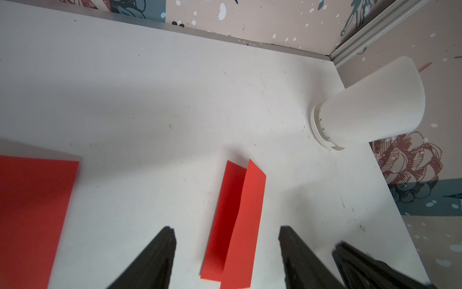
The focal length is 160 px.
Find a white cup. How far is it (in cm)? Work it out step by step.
Location: (370, 105)
Edges: (355, 83), (385, 137)
Size in the image = sqrt((385 - 355)^2 + (137 - 83)^2) = 62 px
Real size: about 10.5 cm
Distance from the camera = focal length * real size / size in the image = 160 * 10.5 / 62 = 27.1 cm
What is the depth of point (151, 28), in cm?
27.6
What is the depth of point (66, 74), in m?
0.202
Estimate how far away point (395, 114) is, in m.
0.248
